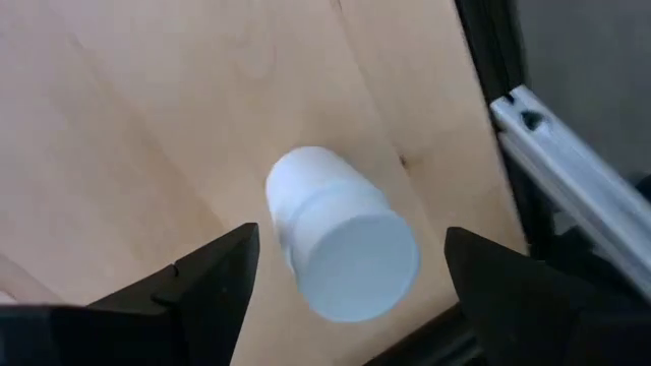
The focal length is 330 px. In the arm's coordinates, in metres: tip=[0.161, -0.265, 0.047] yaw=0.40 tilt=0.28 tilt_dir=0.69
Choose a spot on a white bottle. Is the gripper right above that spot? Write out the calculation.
White bottle: at (341, 244)
Going straight down, the gripper lands at: (358, 243)
Error right in the image ≈ -0.009 m
Error up in the image ≈ 0.005 m
Image right, in the arm's axes = (cos(yaw), sin(yaw)) = (cos(0.40), sin(0.40)) = (0.921, 0.389)
Image up, in the arm's axes = (-sin(yaw), cos(yaw)) = (-0.389, 0.921)
Move = error right × image right + error up × image up = -0.009 × (0.921, 0.389) + 0.005 × (-0.389, 0.921) = (-0.010, 0.001) m
New position = tip + move = (0.161, -0.265) + (-0.010, 0.001) = (0.151, -0.264) m
Length of the move = √((-0.010)² + 0.001²) = 0.010 m
Lined up (within 0.02 m)? 0.010 < 0.02, so yes
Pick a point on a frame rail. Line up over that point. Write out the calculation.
Frame rail: at (570, 162)
Going straight down, the gripper lands at: (358, 243)
Error right in the image ≈ 0.131 m
Error up in the image ≈ 0.014 m
Image right, in the arm's axes = (cos(yaw), sin(yaw)) = (cos(0.40), sin(0.40)) = (0.921, 0.389)
Image up, in the arm's axes = (-sin(yaw), cos(yaw)) = (-0.389, 0.921)
Move = error right × image right + error up × image up = 0.131 × (0.921, 0.389) + 0.014 × (-0.389, 0.921) = (0.115, 0.064) m
New position = tip + move = (0.161, -0.265) + (0.115, 0.064) = (0.276, -0.201) m
Length of the move = √(0.115² + 0.064²) = 0.132 m
Lined up to begin with (within 0.02 m)? 0.132 ≥ 0.02, so no
